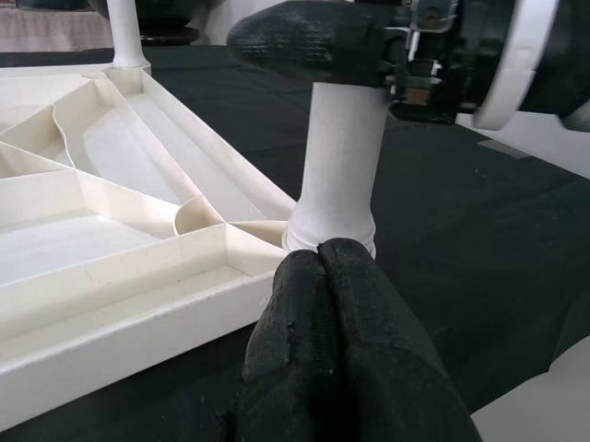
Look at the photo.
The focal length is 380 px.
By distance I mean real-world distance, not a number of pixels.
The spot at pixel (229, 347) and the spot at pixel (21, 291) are 0.103 metres apart.
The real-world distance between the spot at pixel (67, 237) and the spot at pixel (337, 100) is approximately 0.206 metres.
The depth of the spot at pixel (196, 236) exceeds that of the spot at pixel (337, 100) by 0.050 metres.
